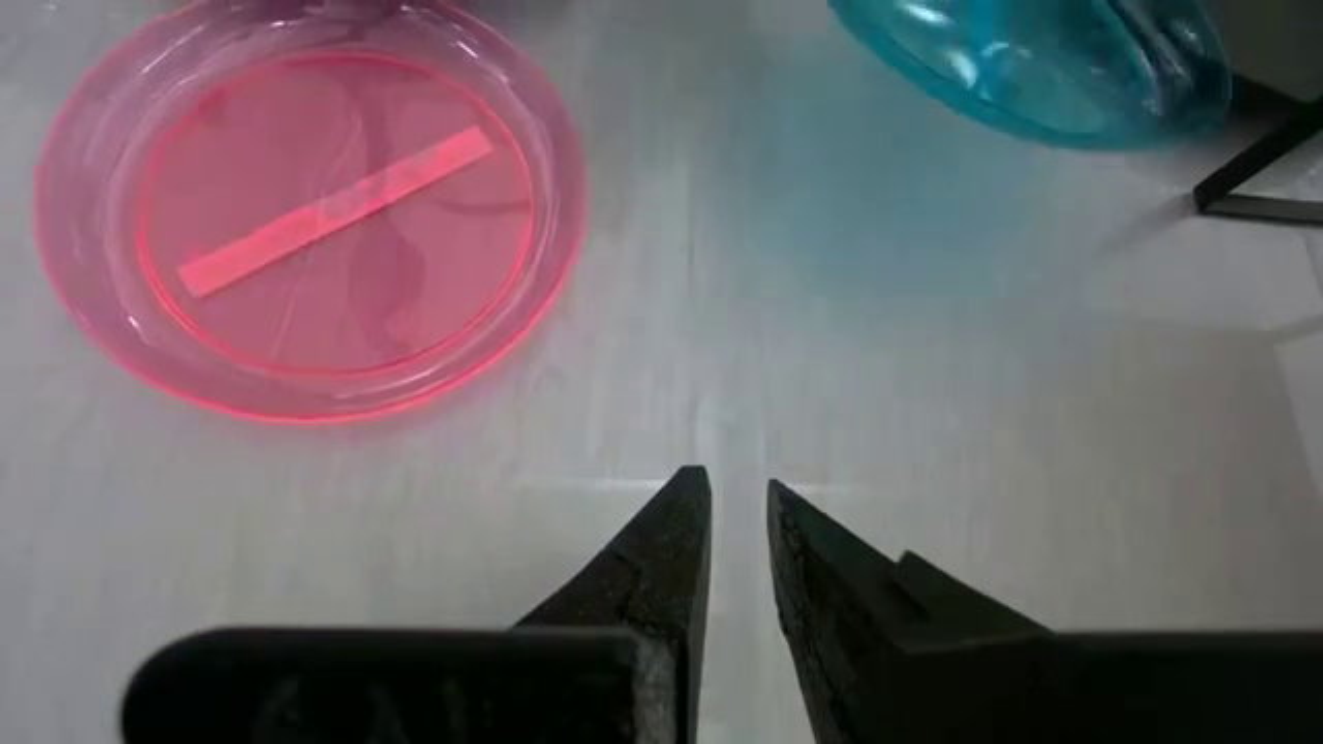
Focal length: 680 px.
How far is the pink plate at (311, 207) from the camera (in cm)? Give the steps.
Real size ≈ 16.4 cm
Edges: (36, 207), (581, 214)
Apparent size = √((581 − 36)² + (214 − 207)²) = 545 px
Distance from the camera = focal length × real size ÷ apparent size = 680 × 16.4 ÷ 545 = 20.5 cm
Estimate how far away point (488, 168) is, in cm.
23.2
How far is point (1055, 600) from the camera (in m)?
0.216
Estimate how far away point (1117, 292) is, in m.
0.258
